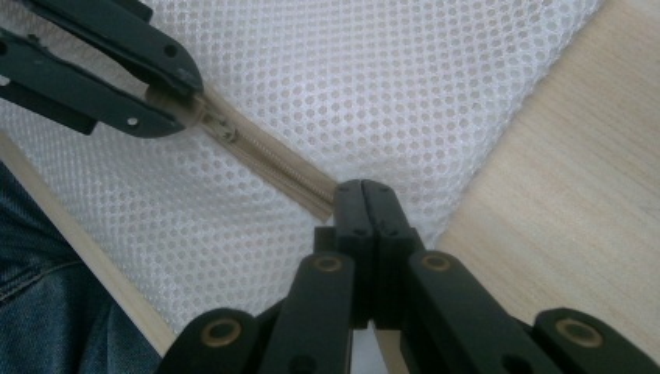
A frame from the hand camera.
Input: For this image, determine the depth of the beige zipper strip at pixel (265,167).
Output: ~114 mm
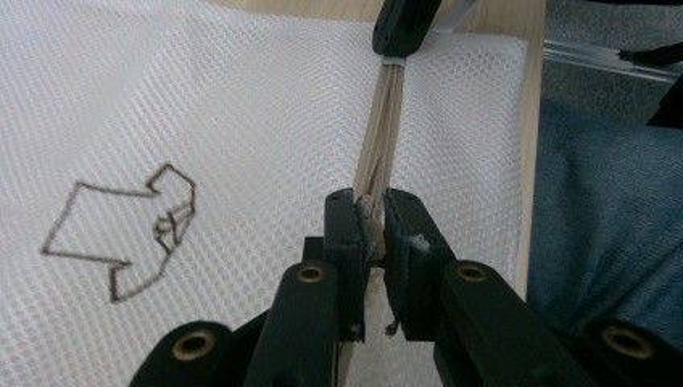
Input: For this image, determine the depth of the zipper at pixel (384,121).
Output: ~178 mm
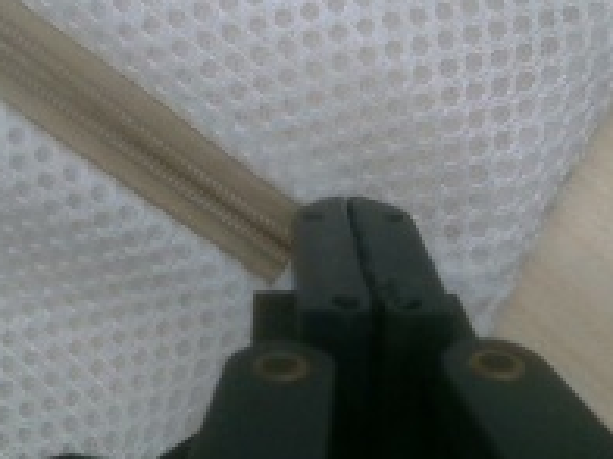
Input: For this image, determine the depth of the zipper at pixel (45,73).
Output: ~110 mm
